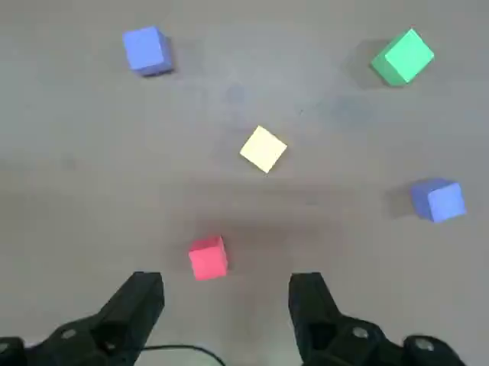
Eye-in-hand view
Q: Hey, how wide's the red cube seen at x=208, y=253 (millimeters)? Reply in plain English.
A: The real-world width of the red cube seen at x=208, y=253 is close to 67 millimeters.
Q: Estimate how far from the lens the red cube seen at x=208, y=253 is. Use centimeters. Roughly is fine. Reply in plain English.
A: The red cube seen at x=208, y=253 lies at roughly 56 centimeters from the camera.
